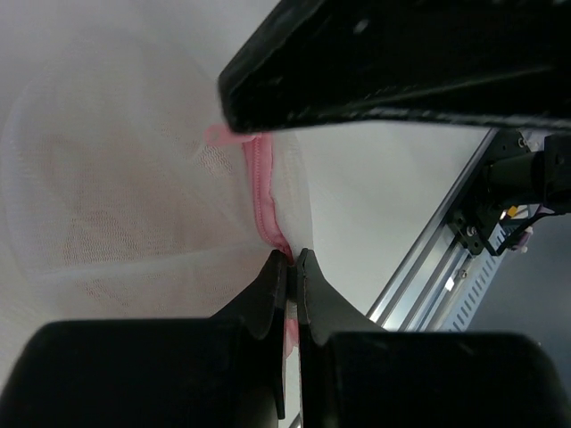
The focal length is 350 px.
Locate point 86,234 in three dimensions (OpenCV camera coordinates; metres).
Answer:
(-0.134, 0.013, 0.229)

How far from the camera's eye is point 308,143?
322 mm

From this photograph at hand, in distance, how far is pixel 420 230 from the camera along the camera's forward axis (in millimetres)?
390

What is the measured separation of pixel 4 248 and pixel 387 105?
0.812 ft

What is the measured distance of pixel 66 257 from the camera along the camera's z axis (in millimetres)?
223

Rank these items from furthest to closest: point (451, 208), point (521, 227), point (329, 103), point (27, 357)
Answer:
point (521, 227), point (451, 208), point (329, 103), point (27, 357)

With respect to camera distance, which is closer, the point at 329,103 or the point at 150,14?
the point at 329,103

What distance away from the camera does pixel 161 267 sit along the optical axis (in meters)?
0.242

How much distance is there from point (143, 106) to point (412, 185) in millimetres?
283

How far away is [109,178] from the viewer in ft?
0.779

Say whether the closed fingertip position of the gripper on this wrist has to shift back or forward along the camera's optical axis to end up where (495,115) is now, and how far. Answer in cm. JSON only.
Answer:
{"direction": "back", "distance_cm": 8.6}

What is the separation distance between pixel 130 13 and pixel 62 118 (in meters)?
0.093

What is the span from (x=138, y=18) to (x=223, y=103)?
250 mm

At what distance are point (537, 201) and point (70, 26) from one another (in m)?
0.473

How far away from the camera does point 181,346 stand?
1.29 inches

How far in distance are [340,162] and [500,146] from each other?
0.265m

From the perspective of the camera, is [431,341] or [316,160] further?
[316,160]

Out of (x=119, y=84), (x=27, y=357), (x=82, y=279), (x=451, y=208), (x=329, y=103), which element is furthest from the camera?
(x=451, y=208)

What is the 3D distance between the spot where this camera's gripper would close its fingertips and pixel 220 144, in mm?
140

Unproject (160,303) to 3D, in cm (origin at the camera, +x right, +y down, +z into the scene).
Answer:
(-8.9, 6.1, 23.8)

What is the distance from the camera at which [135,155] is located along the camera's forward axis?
244 mm

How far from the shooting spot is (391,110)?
0.063m

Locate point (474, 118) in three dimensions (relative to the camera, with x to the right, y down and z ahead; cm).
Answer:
(3.4, -1.8, 6.4)

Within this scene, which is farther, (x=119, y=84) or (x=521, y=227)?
(x=521, y=227)

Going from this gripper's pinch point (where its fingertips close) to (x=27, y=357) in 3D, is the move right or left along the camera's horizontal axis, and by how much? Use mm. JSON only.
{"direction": "left", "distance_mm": 26}

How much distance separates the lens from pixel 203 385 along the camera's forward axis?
31 mm

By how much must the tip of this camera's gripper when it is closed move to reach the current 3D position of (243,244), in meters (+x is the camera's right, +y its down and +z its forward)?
(-0.036, 0.003, 0.113)
